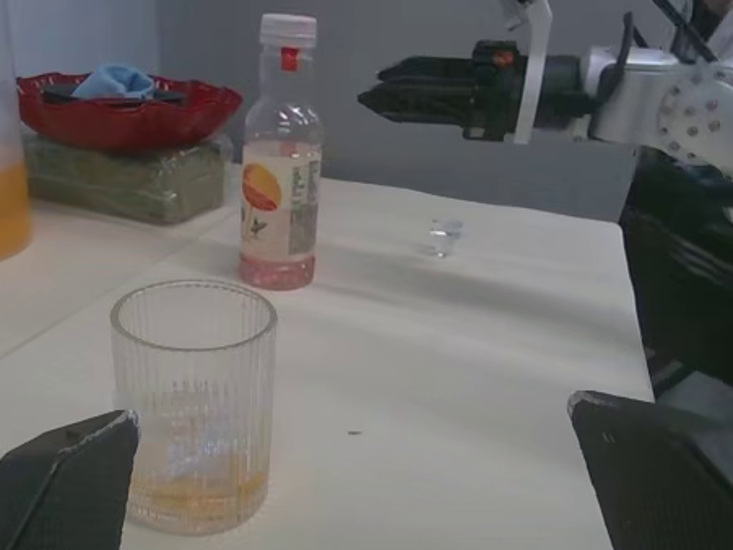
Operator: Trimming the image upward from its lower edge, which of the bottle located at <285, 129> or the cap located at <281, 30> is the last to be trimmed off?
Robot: the cap
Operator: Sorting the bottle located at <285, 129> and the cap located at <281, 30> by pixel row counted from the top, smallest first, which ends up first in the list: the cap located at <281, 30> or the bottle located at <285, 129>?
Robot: the cap
